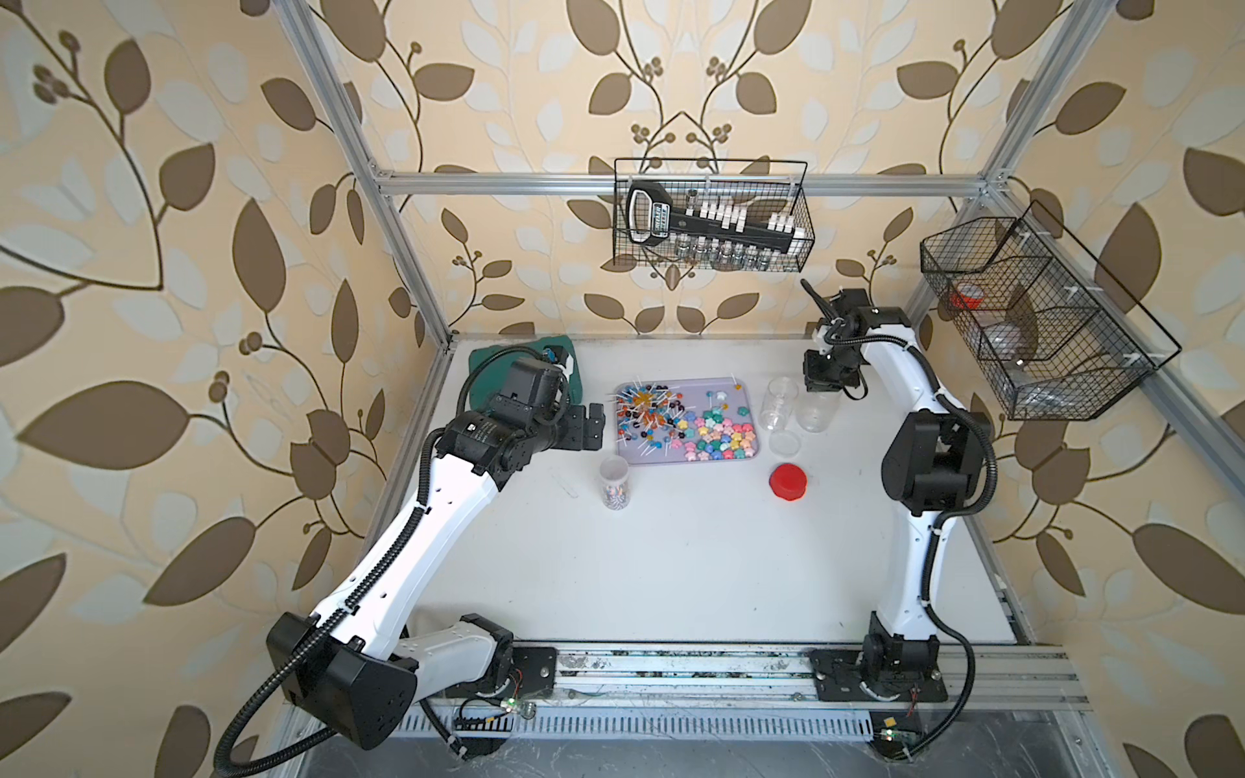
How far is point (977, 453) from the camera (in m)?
0.58
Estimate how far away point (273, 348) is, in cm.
70.5
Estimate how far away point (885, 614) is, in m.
0.67
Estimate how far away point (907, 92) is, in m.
0.82
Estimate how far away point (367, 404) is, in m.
0.96
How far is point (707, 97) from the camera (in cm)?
83.0
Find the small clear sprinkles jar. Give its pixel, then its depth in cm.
(614, 471), 88.1 cm
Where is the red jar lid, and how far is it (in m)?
(786, 480), 0.960 m
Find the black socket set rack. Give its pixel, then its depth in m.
(708, 235), 0.876 m
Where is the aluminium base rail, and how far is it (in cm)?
(507, 692), 73.0 cm
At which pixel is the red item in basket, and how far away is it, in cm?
(968, 296), 82.2 cm
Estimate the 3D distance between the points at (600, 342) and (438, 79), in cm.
62.8
